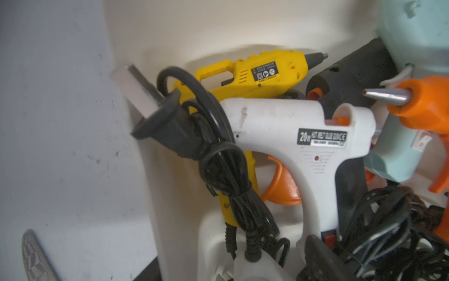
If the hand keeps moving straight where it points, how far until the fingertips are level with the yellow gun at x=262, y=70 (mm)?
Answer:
58mm
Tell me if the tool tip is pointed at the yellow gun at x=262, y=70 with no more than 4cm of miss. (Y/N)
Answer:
N
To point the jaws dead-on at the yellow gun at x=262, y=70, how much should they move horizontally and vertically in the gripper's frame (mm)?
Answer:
right 21mm, then up 83mm
